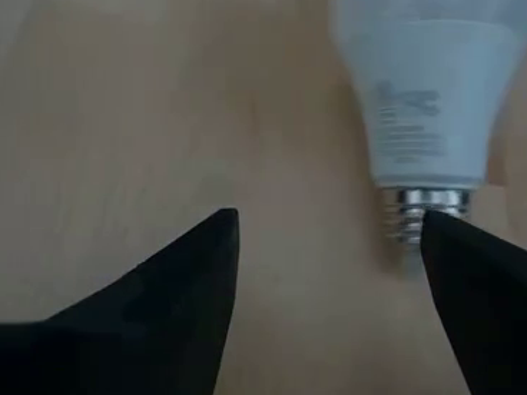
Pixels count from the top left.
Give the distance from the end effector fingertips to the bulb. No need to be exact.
around 6 centimeters
